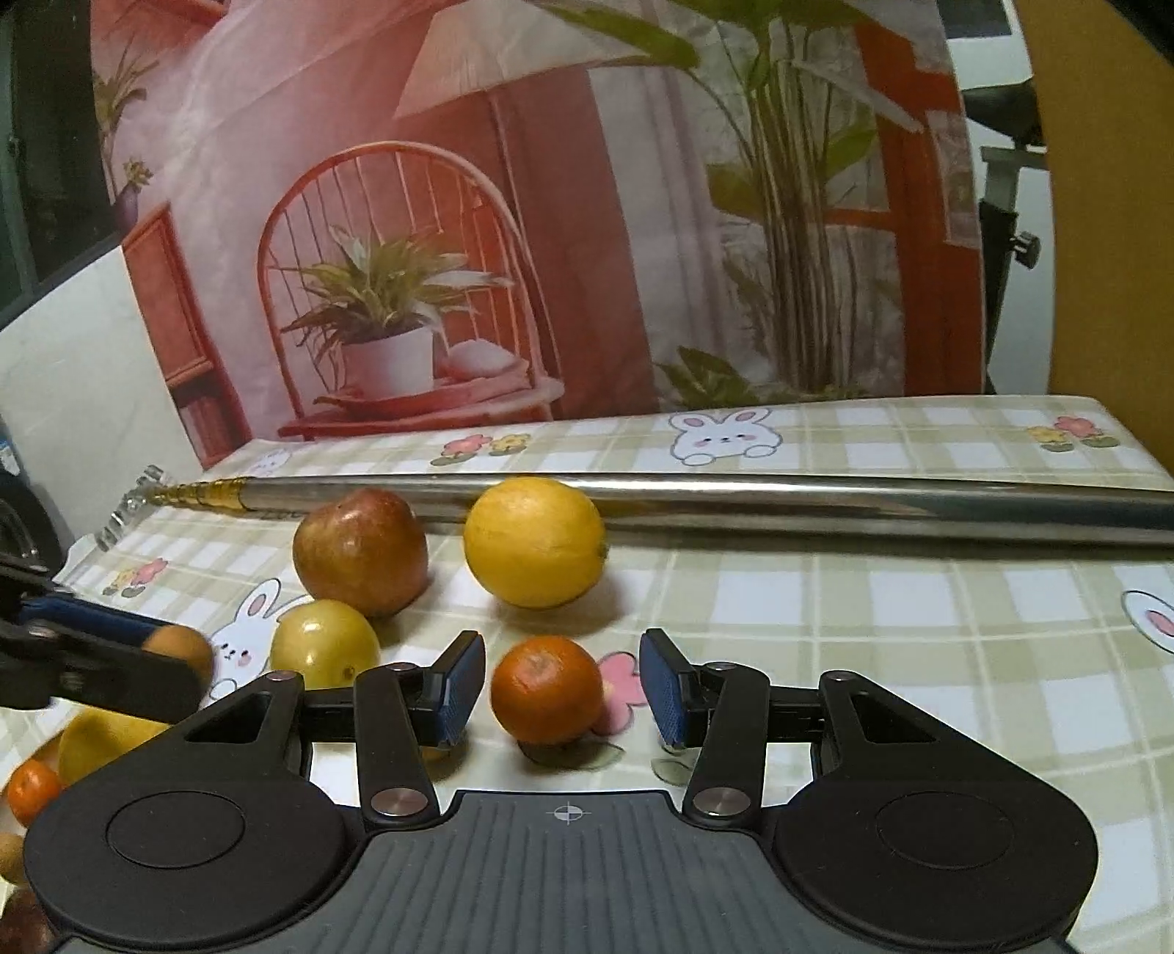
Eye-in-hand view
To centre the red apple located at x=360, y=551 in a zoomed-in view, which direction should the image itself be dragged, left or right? right
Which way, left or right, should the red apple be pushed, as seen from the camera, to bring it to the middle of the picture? right
